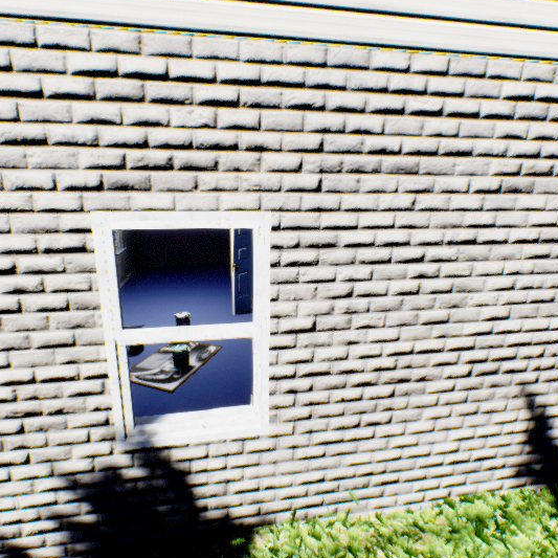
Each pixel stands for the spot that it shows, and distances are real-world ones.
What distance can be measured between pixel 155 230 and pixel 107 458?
10079mm

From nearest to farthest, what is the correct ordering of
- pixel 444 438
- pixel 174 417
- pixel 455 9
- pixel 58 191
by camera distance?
pixel 58 191, pixel 455 9, pixel 174 417, pixel 444 438

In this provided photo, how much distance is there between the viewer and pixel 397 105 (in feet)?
6.72

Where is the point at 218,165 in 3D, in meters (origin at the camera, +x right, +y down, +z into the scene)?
(-0.36, -0.66, 1.94)

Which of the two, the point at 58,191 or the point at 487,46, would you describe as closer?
the point at 58,191

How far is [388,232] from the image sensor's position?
88.9 inches

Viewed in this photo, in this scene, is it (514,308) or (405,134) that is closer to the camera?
(405,134)

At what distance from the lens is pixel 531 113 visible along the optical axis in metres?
2.23

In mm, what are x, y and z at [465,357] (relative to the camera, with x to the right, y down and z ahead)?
(1430, 601, 2651)

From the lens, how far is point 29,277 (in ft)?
6.21

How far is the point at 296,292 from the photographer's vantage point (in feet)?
7.35

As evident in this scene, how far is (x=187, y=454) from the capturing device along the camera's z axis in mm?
2399

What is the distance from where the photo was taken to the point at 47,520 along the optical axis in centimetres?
232

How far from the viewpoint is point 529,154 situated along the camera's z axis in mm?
2309

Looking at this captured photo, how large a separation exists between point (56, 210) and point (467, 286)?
274cm

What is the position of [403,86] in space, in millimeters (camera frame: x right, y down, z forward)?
(751, -1170, 2027)

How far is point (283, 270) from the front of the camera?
2181mm

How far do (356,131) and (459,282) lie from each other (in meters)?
1.31

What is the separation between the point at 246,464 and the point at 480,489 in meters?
2.13

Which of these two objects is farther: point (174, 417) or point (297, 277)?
point (174, 417)

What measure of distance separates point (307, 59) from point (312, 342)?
1.77m

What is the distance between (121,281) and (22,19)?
8447 mm

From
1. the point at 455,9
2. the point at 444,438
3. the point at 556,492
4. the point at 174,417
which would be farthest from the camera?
the point at 556,492
